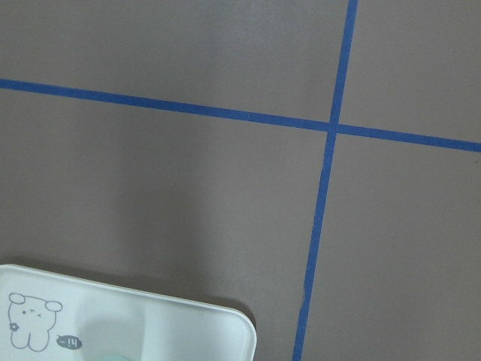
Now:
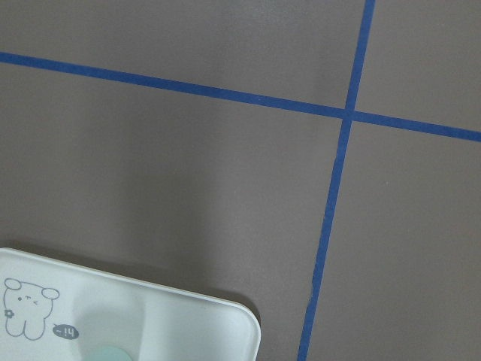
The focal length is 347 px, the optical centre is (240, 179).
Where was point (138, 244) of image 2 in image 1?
[137, 255]
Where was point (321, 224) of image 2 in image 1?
[310, 231]
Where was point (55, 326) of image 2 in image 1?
[58, 337]
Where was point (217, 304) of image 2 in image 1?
[214, 311]
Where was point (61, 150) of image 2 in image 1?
[61, 169]
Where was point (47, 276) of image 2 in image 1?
[50, 289]
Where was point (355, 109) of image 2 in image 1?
[339, 122]
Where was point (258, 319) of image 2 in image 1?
[254, 323]
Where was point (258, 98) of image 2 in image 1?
[248, 114]
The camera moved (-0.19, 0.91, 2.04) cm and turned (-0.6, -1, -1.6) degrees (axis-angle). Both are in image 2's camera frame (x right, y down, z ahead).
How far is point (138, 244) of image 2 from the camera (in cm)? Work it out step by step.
Same point in image 1: (137, 255)
Lens distortion: small
Corrected for the turn = (137, 255) rotated by (0.6, 1, 1.6) degrees = (142, 248)
Parallax in x = 142 − 138 = 4 px, too small to triangulate
Depth ≈ 36.9 cm
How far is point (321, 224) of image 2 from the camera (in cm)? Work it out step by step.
Same point in image 1: (310, 231)
Lens distortion: small
Corrected for the turn = (310, 231) rotated by (0.6, 1, 1.6) degrees = (315, 229)
Parallax in x = 315 − 321 = -6 px, too small to triangulate
Depth ≈ 36.6 cm
